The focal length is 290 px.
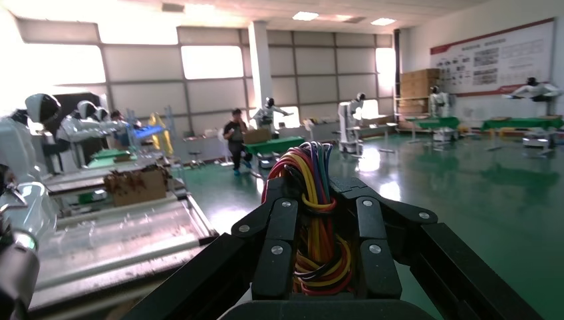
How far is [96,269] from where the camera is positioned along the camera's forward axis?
0.897m

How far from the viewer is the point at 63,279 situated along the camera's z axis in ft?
2.813

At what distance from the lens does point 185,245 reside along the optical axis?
976 millimetres

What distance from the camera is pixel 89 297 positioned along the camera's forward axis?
0.794m
